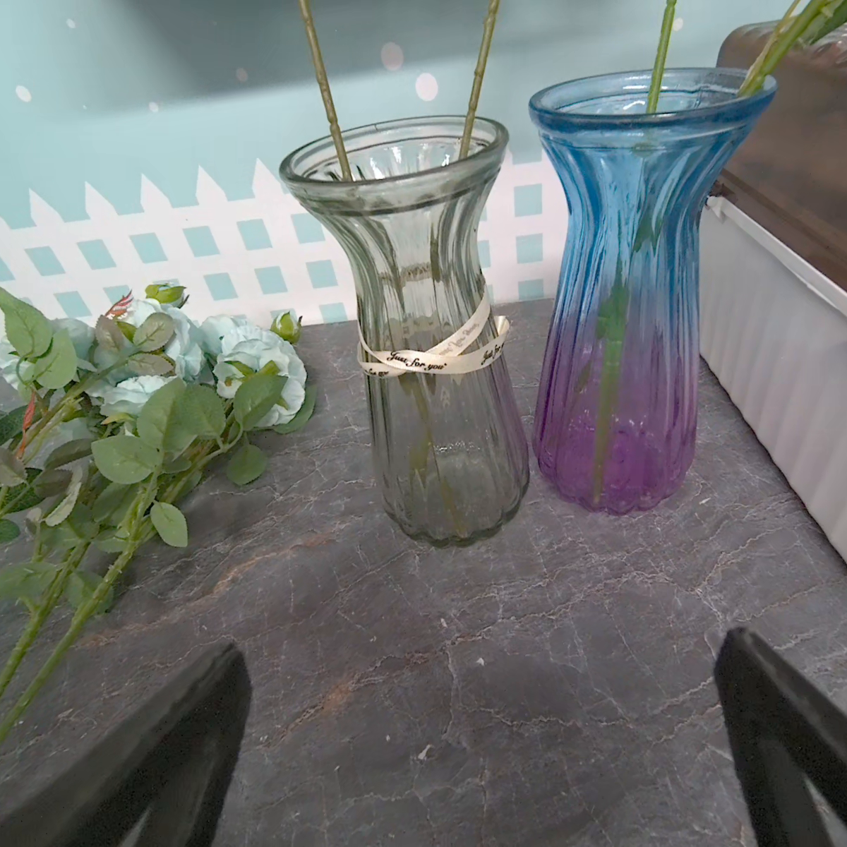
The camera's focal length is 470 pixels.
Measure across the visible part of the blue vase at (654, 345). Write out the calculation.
Actual size ~ 20.9 cm
Edge pixels: (652, 113), (657, 502)
Apparent size = sqrt((657 - 652)**2 + (502 - 113)**2) = 389 px
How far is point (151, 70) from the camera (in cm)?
43.6
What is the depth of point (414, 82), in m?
0.450
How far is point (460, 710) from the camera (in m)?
0.244
